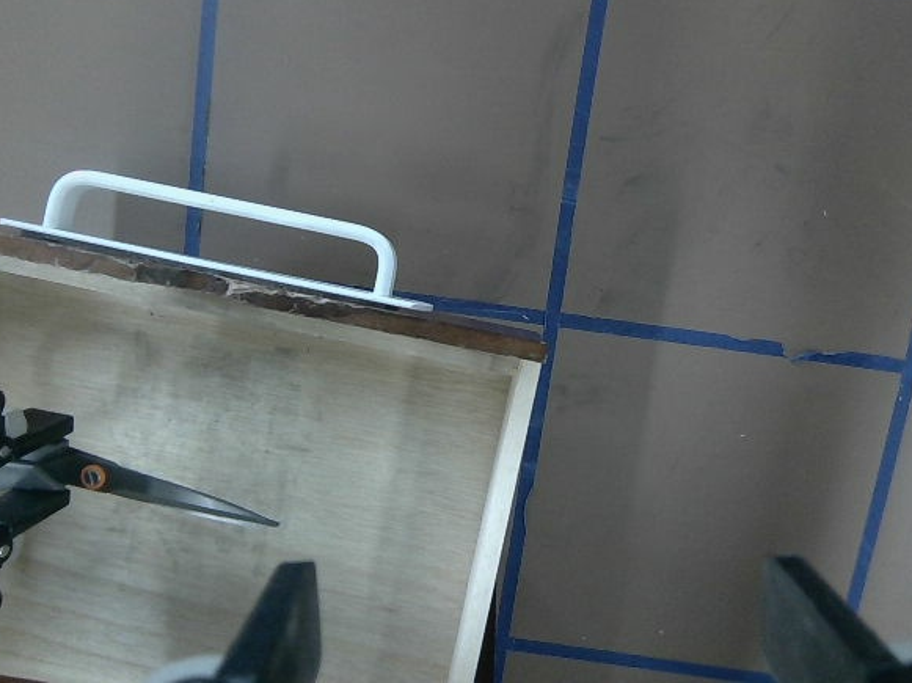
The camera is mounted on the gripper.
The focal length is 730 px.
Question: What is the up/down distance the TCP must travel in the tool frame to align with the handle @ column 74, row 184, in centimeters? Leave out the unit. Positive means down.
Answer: -9.9

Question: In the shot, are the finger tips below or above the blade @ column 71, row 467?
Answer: below

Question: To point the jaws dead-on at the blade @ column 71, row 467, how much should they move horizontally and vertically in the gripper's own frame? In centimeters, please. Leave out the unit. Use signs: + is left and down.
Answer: (18.7, 2.4)

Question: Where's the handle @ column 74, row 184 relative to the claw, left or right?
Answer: left

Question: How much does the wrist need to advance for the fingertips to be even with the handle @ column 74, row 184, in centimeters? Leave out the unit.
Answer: 19.3

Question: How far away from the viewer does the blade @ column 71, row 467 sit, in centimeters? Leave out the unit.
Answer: 30.9

